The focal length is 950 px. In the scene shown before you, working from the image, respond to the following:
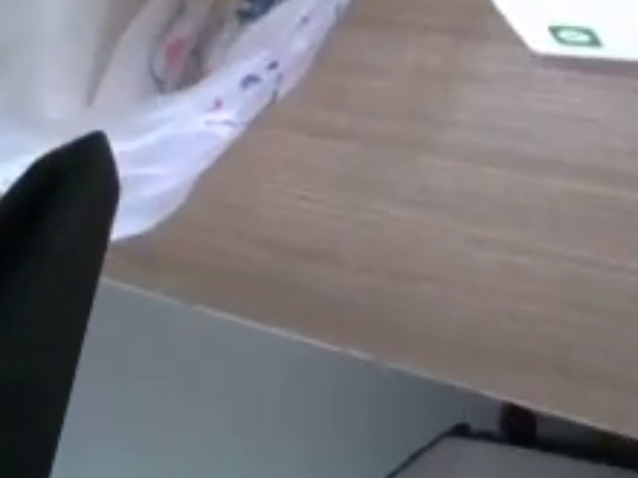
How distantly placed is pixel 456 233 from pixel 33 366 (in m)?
0.293

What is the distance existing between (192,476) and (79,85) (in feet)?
3.204

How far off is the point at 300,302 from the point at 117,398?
1.101 meters

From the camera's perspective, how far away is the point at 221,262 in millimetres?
445

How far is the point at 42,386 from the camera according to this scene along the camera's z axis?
10.1cm

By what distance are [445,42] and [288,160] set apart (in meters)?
0.090

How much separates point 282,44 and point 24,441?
286 millimetres

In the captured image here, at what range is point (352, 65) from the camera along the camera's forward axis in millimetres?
418

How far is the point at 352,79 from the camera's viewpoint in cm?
41.7

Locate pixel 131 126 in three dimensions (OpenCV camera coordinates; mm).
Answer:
(-69, -43, 365)

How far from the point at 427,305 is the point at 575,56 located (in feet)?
0.375

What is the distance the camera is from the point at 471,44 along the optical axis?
1.267 ft

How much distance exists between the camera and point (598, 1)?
1.007 feet

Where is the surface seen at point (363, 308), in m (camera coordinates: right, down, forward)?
(0.020, 0.029, 0.398)

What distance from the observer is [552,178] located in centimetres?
35.9

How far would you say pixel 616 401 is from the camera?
33.5cm

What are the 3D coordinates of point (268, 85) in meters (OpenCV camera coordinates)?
(-0.020, -0.065, 0.400)

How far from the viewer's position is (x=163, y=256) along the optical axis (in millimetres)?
464
